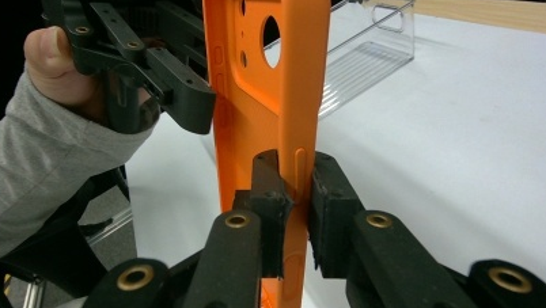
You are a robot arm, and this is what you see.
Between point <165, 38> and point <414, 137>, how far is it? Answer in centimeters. 23.7
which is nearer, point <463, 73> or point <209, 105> point <209, 105>
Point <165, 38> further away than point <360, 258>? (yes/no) Yes
